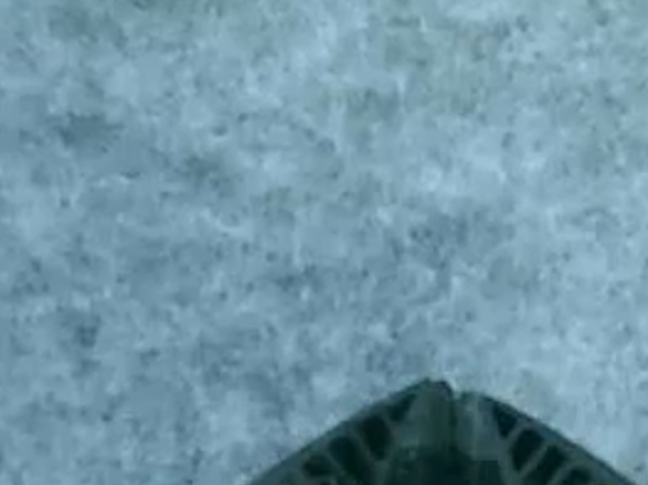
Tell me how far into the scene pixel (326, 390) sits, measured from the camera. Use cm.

14.0cm

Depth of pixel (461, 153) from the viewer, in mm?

139mm

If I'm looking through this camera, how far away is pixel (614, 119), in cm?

13.5cm

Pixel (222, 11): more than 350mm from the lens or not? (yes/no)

no

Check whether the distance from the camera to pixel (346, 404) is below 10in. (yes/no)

yes

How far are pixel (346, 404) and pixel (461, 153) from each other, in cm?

3.4cm

